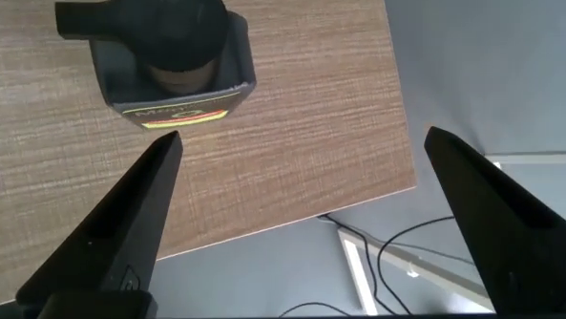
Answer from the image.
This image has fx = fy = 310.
Input: Could you estimate how far pixel (99, 255) is from the camera?
Output: 73 mm.
Input: If I'm looking through this camera, how far away is pixel (368, 294)?
Output: 1130 mm.
Input: Pixel (99, 255) from pixel (411, 82), distance?
Output: 1265 mm.
Input: Who's farther from the camera here, pixel (263, 275) or pixel (472, 104)?
Output: Pixel (472, 104).
Input: checking depth order, pixel (400, 153) or pixel (414, 295) nearer the camera?
Output: Pixel (400, 153).
